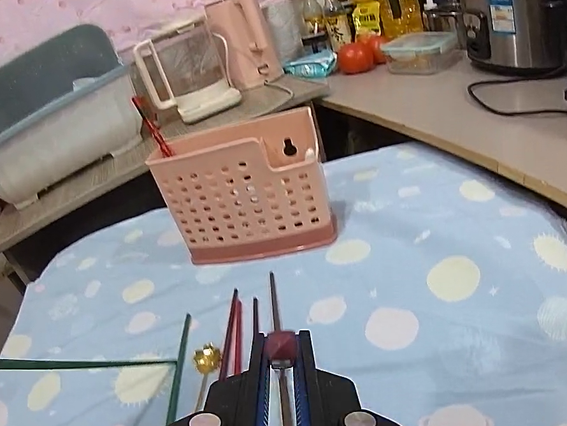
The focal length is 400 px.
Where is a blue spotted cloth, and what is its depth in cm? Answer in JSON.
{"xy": [458, 302], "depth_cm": 32.5}
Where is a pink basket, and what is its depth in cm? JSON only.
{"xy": [242, 190], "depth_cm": 41.6}
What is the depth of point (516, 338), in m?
0.276
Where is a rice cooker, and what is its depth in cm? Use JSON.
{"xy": [515, 11], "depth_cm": 54.9}
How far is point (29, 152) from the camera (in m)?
0.679
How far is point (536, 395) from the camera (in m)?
0.233
